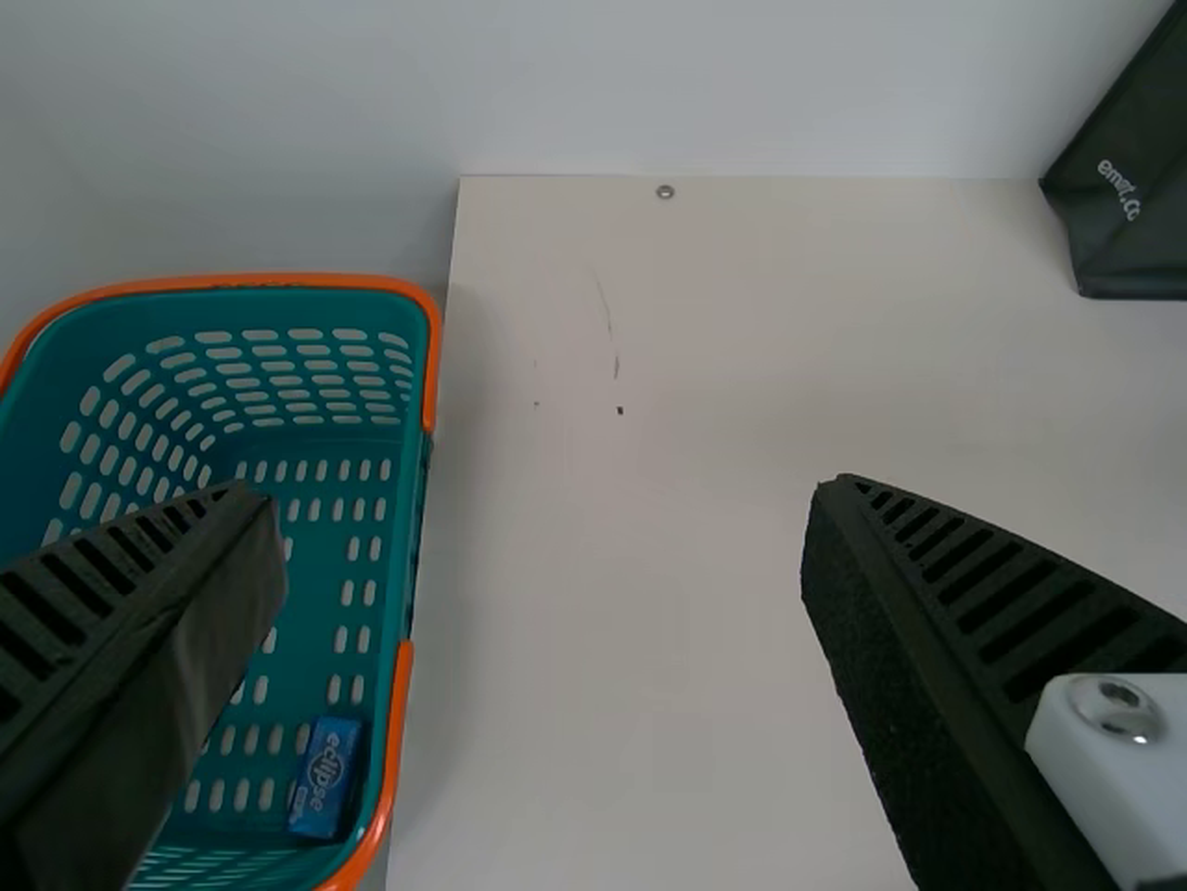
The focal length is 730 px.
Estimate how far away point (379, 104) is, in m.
0.546
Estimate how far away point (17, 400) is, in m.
0.434
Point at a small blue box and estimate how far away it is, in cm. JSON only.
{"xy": [327, 769], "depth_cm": 50.3}
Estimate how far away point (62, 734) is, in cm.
6.7
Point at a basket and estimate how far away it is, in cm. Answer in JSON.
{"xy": [151, 390], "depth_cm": 54.4}
